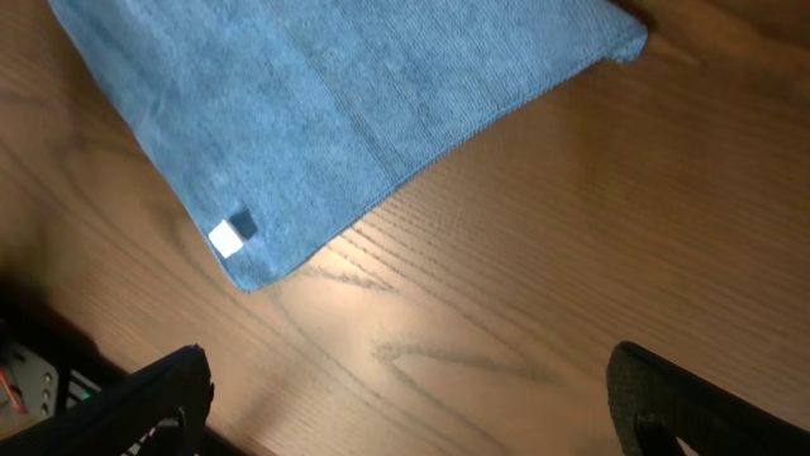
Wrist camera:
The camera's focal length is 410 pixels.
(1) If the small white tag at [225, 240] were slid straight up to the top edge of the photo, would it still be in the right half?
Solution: no
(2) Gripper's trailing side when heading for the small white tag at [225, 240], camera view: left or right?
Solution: right
